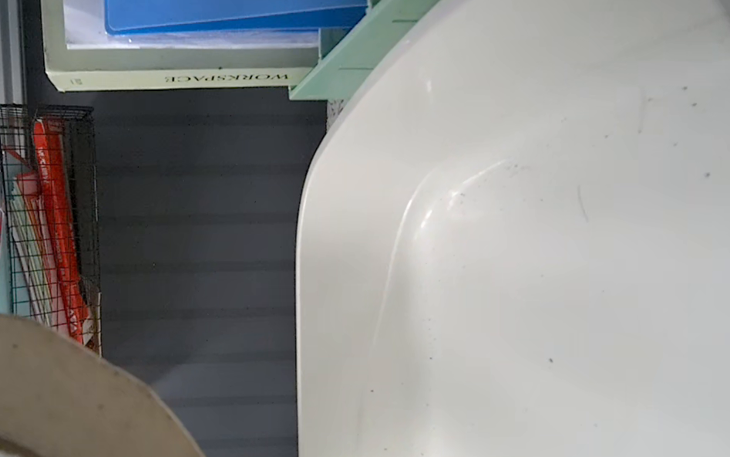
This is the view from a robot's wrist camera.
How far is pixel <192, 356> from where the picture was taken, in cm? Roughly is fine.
58 centimetres.
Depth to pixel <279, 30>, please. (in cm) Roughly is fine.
37 centimetres.
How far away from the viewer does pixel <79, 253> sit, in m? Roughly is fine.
0.46 metres.
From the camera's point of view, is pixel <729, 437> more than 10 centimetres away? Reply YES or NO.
YES.
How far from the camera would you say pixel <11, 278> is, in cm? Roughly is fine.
40 centimetres.
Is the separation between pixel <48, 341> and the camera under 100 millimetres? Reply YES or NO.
YES.
